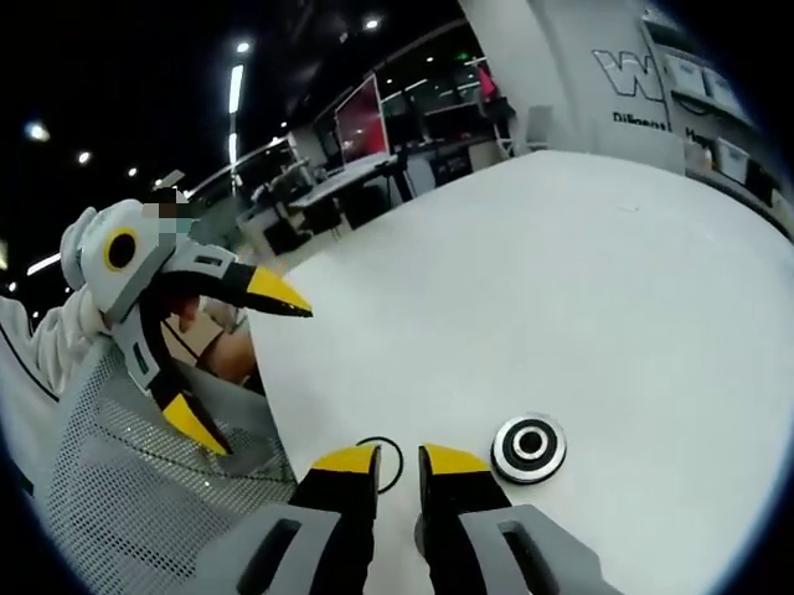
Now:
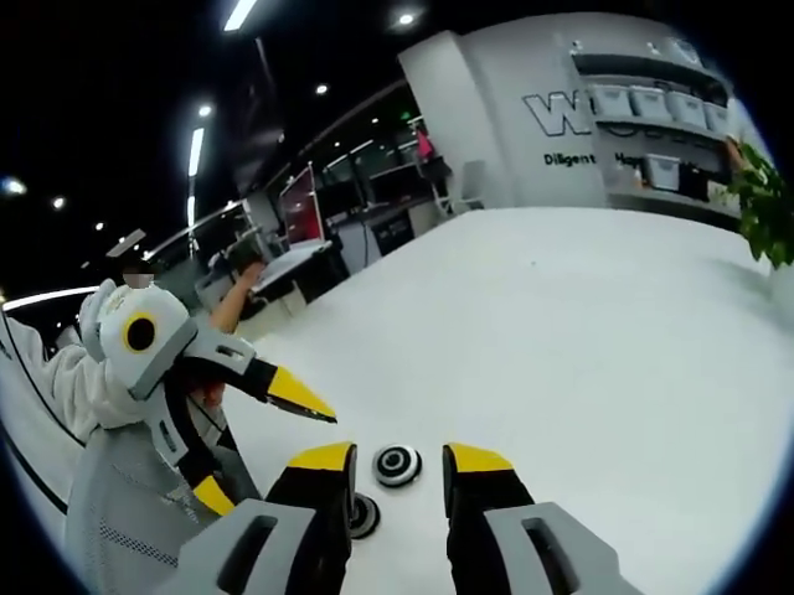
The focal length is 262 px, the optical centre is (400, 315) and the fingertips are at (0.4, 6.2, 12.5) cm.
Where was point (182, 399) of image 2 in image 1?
[157, 321]
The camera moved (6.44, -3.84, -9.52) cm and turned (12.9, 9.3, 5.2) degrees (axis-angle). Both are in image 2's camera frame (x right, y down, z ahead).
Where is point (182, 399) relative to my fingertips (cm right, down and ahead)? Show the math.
Match in image 1: (157, 321)
Lens distortion: too large to triangulate
Depth by eye ≈ 13.6 cm
Right of the camera ≈ -16.0 cm
Down from the camera ≈ 6.2 cm
From the fingertips = (right, down, depth) − fingertips = (-16.0, 6.2, 13.6) − (0.4, 6.2, 12.5) = (-16.4, 0.0, 1.1) cm
Would closing now pinch that exact spot? no
